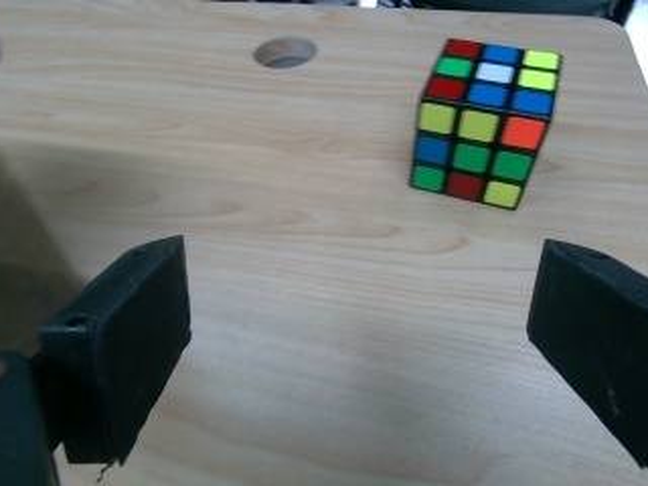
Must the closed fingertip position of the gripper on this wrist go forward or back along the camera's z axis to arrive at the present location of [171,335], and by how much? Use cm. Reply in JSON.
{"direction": "back", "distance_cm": 2.3}

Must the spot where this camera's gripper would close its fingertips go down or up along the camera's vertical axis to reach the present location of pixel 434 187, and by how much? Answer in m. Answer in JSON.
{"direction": "up", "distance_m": 0.035}

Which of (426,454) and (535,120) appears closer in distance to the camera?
(426,454)

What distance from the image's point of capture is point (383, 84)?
11.97 inches

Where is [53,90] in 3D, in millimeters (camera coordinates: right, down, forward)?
(-204, -115, 325)

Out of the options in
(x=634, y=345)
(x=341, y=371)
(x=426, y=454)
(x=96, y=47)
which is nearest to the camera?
(x=634, y=345)

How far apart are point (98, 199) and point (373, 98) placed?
18.2cm

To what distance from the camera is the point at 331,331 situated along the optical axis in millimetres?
187

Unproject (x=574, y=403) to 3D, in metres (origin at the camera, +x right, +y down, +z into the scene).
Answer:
(0.092, 0.059, 0.163)

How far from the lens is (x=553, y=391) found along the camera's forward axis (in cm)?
16.6

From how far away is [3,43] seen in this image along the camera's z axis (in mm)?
381

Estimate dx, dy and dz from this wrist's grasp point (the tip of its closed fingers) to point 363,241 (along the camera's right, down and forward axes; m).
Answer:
(0.013, -0.007, 0.104)

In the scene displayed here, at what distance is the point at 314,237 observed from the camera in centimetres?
22.0

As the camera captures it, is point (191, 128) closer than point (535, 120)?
No

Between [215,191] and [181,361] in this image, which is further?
[215,191]

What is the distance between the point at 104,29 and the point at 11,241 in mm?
250

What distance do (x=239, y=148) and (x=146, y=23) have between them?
0.214m

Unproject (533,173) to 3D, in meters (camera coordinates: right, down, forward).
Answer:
(0.114, -0.038, 0.241)

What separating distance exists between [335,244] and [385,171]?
0.059 metres

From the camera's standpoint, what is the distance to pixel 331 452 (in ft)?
0.514

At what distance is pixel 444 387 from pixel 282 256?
94mm

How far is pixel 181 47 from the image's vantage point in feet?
1.168

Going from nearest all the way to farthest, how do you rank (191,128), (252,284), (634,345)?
(634,345)
(252,284)
(191,128)

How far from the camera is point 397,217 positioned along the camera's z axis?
0.226m

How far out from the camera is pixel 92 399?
65 mm

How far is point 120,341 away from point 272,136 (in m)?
0.220

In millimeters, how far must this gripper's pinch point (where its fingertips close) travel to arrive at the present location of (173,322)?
45
